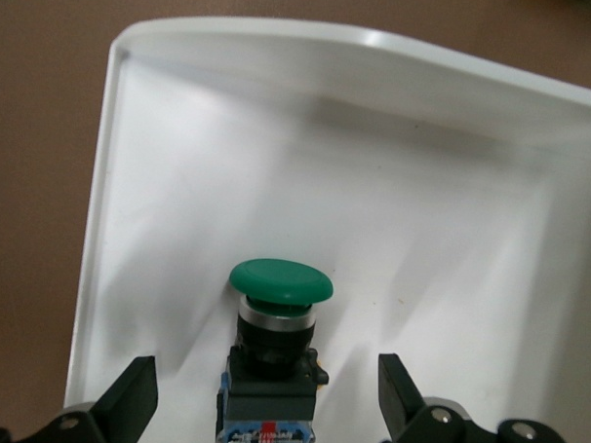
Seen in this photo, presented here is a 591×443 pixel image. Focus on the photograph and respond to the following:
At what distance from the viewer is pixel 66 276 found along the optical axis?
21.9 centimetres

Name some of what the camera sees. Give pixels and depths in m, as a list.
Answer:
- green button (279,282): 0.134 m

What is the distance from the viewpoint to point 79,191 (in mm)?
214

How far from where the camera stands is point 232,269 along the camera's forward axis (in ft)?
0.51

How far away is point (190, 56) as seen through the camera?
0.439ft

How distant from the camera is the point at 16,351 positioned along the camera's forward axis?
21.9cm

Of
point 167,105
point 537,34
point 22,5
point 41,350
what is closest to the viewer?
point 167,105

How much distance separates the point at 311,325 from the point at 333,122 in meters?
0.08

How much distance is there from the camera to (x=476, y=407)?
0.615 feet

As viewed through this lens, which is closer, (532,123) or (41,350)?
(532,123)

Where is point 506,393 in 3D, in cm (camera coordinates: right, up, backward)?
(10.7, -8.8, -19.0)

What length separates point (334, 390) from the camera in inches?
6.78

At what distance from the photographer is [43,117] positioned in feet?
0.67

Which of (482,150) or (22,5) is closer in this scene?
(482,150)

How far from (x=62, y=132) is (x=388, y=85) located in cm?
18.0

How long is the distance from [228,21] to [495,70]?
7.5 centimetres

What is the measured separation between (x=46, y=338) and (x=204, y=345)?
130 millimetres

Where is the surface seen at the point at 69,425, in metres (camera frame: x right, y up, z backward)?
(-0.061, -0.056, -0.100)
